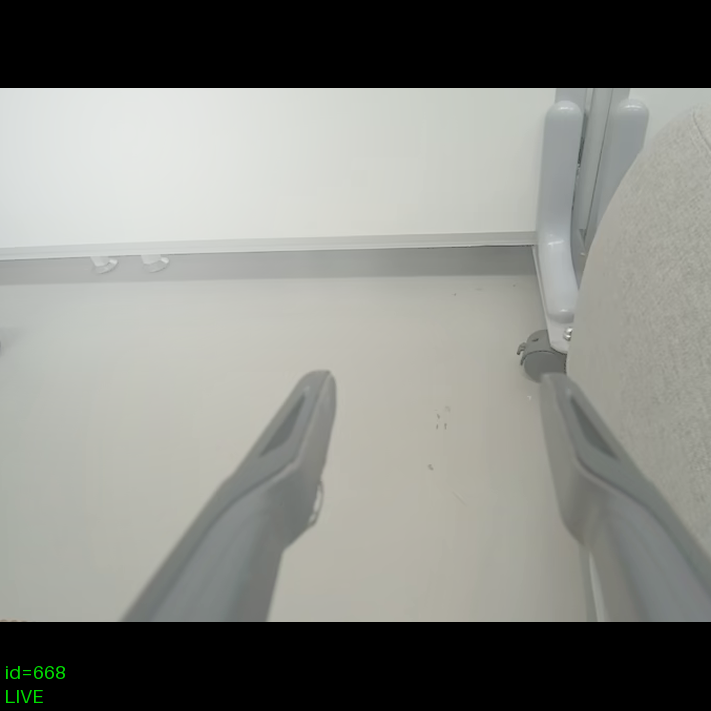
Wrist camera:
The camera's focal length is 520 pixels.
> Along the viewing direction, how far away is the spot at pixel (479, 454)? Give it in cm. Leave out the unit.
50.8
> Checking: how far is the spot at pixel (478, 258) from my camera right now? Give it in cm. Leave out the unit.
73.8
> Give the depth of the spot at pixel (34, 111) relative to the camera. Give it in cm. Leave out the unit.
64.0
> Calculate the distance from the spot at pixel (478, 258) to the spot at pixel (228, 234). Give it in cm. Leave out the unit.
35.1
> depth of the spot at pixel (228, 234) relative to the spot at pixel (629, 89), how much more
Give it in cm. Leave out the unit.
21.9
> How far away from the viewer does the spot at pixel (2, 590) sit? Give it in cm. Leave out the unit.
50.5
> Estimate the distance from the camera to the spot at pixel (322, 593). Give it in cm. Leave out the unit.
44.5
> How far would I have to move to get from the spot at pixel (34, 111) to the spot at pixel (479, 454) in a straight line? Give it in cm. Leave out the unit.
64.8
